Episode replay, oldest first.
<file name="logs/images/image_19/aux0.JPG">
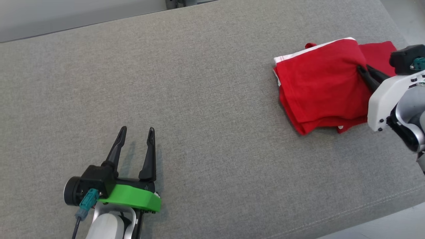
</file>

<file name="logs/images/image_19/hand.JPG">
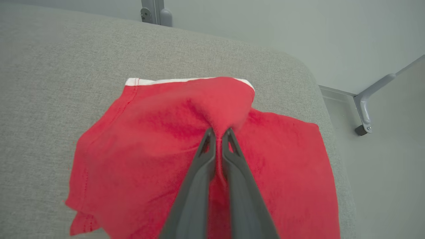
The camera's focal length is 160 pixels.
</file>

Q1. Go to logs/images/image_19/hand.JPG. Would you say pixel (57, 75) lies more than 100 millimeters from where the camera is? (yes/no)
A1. yes

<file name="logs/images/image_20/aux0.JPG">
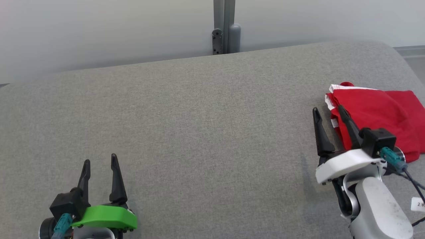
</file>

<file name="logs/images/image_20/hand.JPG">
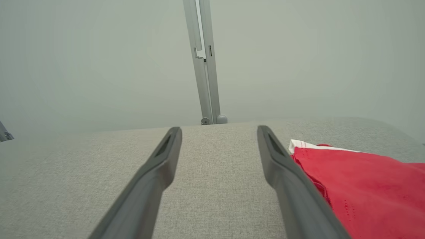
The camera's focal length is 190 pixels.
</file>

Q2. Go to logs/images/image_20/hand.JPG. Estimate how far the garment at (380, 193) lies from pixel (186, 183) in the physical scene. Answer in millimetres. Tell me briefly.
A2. The distance of pixel (186, 183) from the garment at (380, 193) is about 223 millimeters.

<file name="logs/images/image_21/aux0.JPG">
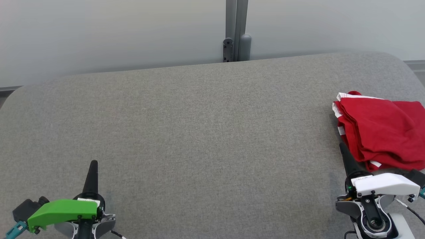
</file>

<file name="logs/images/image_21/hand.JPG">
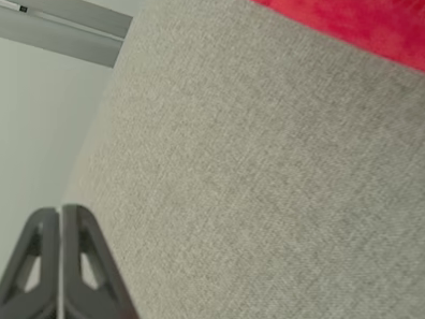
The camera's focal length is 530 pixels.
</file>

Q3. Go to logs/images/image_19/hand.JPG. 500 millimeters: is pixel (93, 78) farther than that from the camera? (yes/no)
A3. no

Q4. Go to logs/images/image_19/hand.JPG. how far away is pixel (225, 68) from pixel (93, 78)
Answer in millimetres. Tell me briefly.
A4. Pixel (93, 78) and pixel (225, 68) are 204 millimeters apart.

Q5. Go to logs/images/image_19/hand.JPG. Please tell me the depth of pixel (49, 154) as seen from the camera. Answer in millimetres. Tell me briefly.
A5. The distance from the camera to pixel (49, 154) is 173 millimeters.

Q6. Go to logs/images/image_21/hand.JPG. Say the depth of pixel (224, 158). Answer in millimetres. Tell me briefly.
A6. Measured from the camera, pixel (224, 158) is 248 millimeters away.

